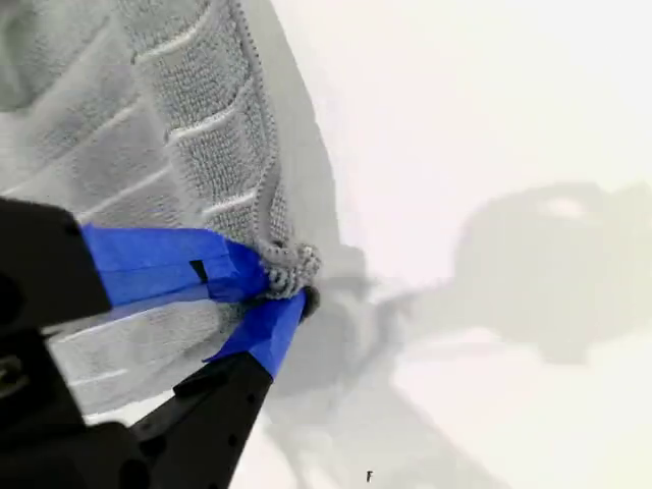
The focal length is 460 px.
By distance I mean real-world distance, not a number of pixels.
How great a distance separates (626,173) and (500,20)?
56mm

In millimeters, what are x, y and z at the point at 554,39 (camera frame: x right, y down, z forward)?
(61, -55, 125)

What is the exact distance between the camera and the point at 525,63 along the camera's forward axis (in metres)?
0.13

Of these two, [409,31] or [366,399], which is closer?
[409,31]

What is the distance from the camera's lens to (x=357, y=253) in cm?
17.2

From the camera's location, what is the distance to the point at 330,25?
5.75 inches

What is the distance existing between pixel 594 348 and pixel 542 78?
3.48 inches

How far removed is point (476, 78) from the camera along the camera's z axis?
138 mm

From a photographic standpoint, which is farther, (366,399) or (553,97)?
(366,399)

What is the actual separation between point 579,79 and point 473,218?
0.165ft

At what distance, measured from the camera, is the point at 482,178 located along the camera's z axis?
0.15 metres

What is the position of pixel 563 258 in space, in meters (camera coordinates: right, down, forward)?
(0.075, 0.005, 0.148)

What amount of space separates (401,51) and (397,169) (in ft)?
0.12

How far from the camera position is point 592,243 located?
14.3 centimetres

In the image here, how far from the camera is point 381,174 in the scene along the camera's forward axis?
160mm

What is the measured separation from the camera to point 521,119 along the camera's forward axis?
138 millimetres

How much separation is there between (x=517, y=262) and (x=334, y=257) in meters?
0.06

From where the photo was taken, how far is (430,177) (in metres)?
0.15

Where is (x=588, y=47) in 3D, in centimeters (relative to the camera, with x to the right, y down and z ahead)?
(6.9, -5.2, 12.2)
